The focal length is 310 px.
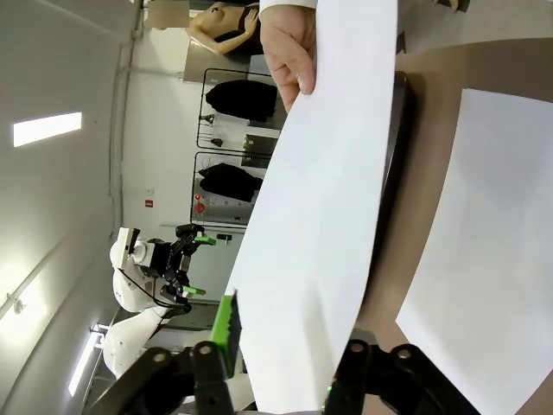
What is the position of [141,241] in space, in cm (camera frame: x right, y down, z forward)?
(-27.1, 5.1, 57.5)

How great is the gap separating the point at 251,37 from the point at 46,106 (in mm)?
1951

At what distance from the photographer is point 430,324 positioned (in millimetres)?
308

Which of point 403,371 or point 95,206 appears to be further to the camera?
point 95,206

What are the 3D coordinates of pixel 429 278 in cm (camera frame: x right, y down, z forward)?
(17.2, 7.2, 32.5)

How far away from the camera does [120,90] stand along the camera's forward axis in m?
3.399

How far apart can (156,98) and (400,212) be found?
12.826 feet

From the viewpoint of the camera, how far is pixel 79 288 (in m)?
3.047

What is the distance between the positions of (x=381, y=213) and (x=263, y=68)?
3.580 meters

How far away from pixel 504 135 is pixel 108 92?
13.254ft

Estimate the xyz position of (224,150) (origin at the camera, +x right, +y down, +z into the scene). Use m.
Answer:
(-0.703, -0.854, 3.942)

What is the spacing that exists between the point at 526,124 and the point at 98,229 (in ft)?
13.581

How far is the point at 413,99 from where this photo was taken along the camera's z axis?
14.05 inches

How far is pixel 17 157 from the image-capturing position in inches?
70.95

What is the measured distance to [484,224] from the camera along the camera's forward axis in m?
0.248

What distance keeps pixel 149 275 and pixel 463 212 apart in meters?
0.573

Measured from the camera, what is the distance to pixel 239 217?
14.484 ft

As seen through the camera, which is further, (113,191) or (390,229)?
(113,191)

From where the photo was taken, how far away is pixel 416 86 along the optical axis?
36.8 centimetres

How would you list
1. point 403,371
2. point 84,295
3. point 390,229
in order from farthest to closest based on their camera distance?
point 84,295 → point 390,229 → point 403,371

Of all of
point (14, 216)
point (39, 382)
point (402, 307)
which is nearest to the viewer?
point (402, 307)

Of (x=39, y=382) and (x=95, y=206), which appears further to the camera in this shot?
(x=95, y=206)

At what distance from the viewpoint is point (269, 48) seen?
0.820 ft
